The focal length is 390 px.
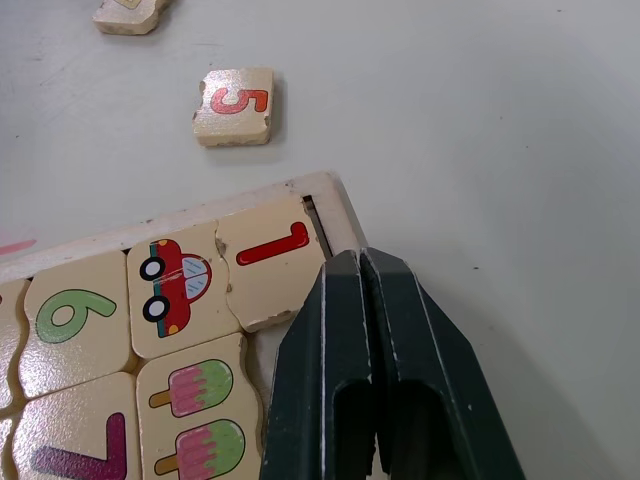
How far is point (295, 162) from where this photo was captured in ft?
0.43

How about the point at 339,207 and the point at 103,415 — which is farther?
the point at 339,207

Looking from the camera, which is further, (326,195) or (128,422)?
(326,195)

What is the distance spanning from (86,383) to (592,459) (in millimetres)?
118

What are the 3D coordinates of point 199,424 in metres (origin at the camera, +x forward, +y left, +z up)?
(0.089, 0.028, -0.042)

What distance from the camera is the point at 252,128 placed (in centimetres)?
13.3

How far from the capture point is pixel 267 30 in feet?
0.55

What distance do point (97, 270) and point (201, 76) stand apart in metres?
0.09

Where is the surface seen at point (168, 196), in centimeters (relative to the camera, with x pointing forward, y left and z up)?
(12.6, 4.9, 1.3)

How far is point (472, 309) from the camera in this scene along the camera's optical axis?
4.02 inches

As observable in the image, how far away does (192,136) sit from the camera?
0.14 meters

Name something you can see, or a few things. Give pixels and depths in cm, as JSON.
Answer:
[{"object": "puzzle board", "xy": [335, 205], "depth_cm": 11.8}]

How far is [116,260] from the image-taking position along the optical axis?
0.11 metres

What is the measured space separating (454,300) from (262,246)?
54 millimetres

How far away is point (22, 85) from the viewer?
16.0 centimetres

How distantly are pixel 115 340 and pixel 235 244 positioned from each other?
0.04 m

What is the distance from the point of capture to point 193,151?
13.6 cm
